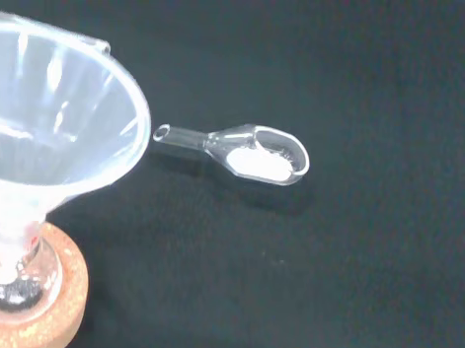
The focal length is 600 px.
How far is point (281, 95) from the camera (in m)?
0.46
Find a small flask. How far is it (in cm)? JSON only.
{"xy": [11, 282], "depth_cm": 30.1}
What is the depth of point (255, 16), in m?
0.50
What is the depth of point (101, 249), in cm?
36.9
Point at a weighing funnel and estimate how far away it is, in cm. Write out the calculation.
Pixel: (259, 155)
Edge pixels: (155, 132), (309, 163)
Size in the image = sqrt((309 - 155)^2 + (163 - 132)^2) = 157 px
Physical size ≈ 10.9 cm
Distance = focal length * physical size / size in the image = 600 * 10.9 / 157 = 41.7 cm
